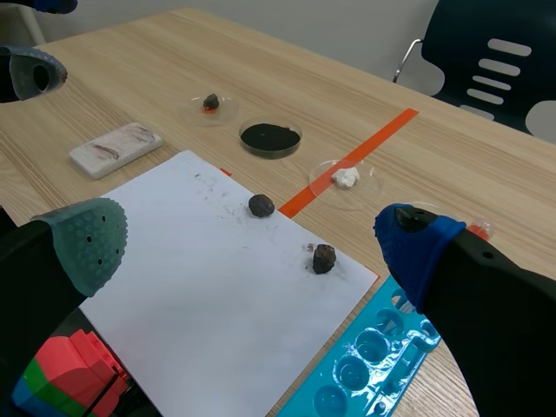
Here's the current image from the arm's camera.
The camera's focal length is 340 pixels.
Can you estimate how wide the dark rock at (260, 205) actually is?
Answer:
2.8 cm.
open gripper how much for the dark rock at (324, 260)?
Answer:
2.1 cm.
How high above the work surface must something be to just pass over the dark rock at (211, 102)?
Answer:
2.0 cm.
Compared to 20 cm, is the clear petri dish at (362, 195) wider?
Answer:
No.
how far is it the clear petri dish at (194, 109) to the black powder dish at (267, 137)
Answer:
13.9 cm.
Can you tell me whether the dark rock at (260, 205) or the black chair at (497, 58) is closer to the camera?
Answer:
The dark rock.
